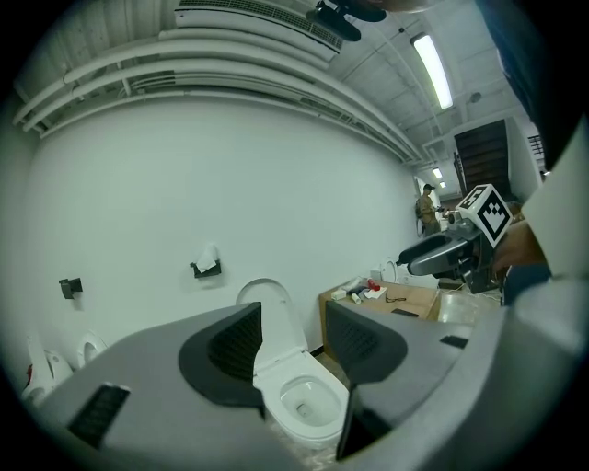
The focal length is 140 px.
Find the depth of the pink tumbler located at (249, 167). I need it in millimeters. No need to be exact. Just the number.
no pink tumbler in view
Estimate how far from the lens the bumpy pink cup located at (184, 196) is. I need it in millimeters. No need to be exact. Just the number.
not in frame
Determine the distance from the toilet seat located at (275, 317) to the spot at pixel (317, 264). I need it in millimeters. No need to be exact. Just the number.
584
